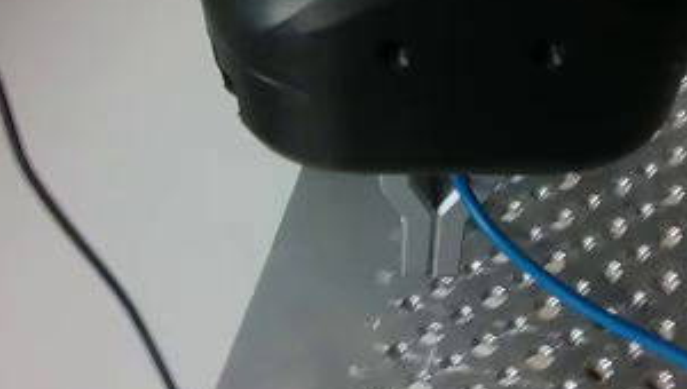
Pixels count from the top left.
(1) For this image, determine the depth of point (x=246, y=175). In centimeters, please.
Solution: about 31.3 centimeters
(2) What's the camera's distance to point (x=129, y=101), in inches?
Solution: about 13.7 inches
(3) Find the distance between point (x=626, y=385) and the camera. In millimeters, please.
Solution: about 234 millimeters
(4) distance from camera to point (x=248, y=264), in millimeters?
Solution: about 289 millimeters
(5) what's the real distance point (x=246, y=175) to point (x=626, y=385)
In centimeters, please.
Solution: about 17.8 centimeters
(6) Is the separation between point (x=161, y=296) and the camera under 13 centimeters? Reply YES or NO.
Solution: NO
